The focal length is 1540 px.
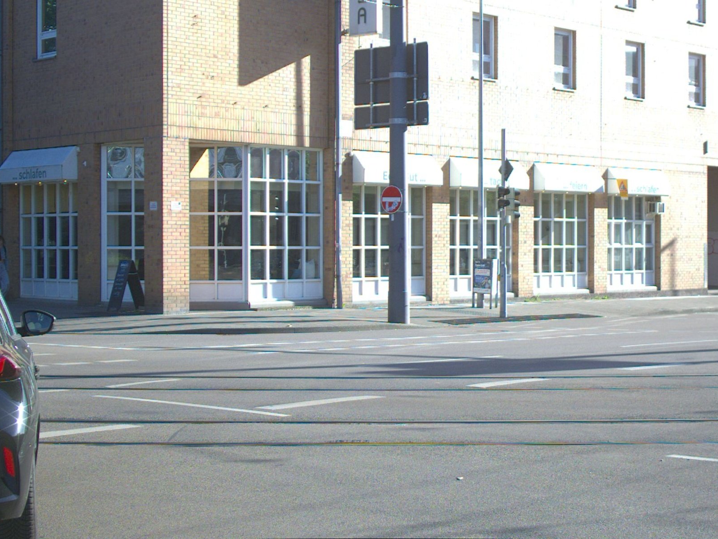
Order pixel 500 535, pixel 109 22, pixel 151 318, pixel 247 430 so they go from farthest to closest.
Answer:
pixel 109 22, pixel 151 318, pixel 247 430, pixel 500 535

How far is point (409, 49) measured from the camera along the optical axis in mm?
33413

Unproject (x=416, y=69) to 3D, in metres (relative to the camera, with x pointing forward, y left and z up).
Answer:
(33.38, -1.25, 4.30)

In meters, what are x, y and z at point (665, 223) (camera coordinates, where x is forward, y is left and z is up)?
(49.06, -9.79, 1.44)

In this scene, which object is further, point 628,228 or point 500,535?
point 628,228

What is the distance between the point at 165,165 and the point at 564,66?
1500 centimetres

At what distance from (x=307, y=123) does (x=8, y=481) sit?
30.7m

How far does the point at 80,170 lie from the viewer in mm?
36307

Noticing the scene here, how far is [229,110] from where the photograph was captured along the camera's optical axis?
34.8 m

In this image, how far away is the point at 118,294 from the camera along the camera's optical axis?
1419 inches

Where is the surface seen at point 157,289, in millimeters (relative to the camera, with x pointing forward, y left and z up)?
(35987, 4699, -460)

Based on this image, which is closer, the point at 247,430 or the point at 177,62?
the point at 247,430

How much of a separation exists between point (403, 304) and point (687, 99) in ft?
50.2

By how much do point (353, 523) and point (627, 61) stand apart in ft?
131

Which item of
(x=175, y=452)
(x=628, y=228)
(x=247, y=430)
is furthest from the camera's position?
(x=628, y=228)

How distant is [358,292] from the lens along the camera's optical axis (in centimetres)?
3792

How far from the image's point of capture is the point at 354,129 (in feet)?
124

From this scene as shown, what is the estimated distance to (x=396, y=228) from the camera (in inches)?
1543

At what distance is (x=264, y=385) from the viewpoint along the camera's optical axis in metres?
16.7

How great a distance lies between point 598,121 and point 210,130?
15.5 metres

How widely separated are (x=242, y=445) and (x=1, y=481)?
5.50 meters

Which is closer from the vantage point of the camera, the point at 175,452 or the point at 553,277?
the point at 175,452

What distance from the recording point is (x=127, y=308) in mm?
35005
